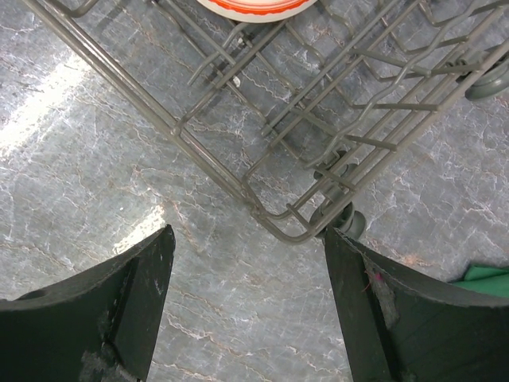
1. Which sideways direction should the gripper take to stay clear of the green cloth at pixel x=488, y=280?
left
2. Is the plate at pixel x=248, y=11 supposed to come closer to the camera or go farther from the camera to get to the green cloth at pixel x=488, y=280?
farther
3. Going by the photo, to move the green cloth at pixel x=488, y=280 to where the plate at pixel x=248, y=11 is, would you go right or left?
left
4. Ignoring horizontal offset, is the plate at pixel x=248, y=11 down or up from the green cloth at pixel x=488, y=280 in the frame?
up
